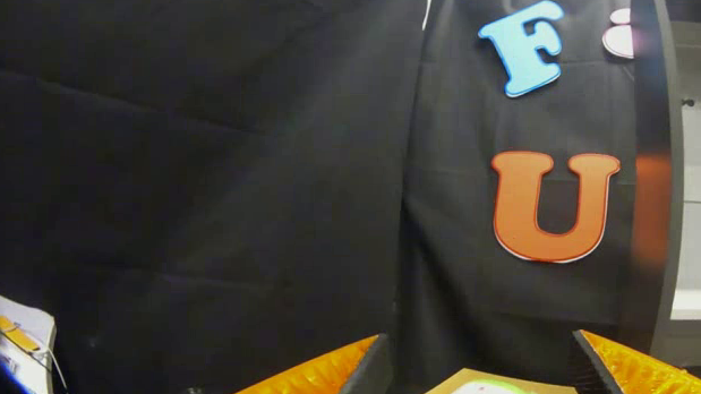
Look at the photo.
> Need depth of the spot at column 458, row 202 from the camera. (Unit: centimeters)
84.4
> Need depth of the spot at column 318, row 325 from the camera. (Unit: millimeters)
788
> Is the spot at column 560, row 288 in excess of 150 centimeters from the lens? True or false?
false
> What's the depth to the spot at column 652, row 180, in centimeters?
31.7
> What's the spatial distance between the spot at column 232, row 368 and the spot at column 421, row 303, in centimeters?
50.8
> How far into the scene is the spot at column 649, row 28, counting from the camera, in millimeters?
302
